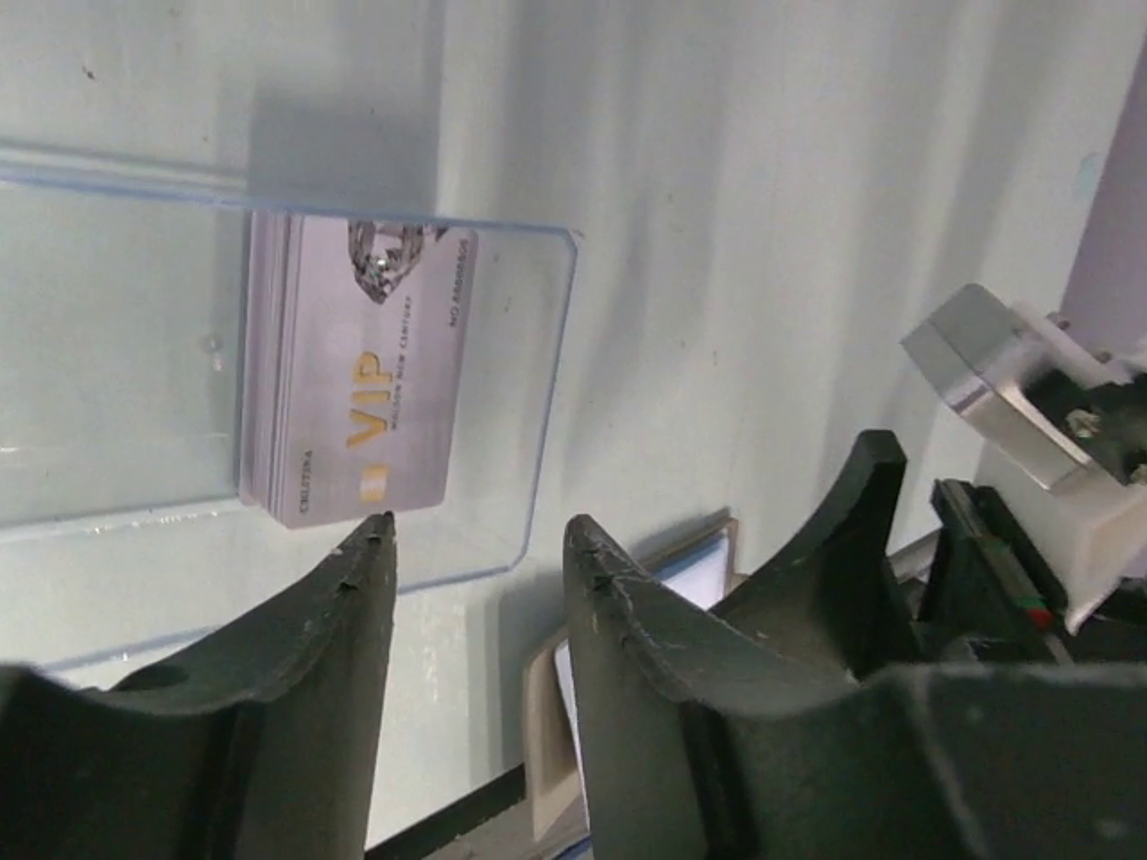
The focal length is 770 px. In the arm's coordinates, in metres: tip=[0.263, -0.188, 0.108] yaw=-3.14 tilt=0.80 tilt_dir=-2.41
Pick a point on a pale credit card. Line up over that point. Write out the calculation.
Pale credit card: pixel (373, 350)
Spot straight below the gripper: (308, 421)
Gap right in the picture ≈ 0.021 m
Gap up in the picture ≈ 0.016 m
Picture right, in the arm's axes = (cos(yaw), sin(yaw)) = (cos(-3.14), sin(-3.14)) = (-1.000, -0.002)
Picture up, in the arm's axes = (-sin(yaw), cos(yaw)) = (0.002, -1.000)
Move = gap right × picture right + gap up × picture up = 0.021 × (-1.000, -0.002) + 0.016 × (0.002, -1.000) = (-0.021, -0.016) m
New position = tip + move = (0.263, -0.188) + (-0.021, -0.016) = (0.242, -0.204) m
Distance to move = √((-0.021)² + (-0.016)²) = 0.026 m
Lined up before the move (within 0.02 m)? 0.026 ≥ 0.02, so no
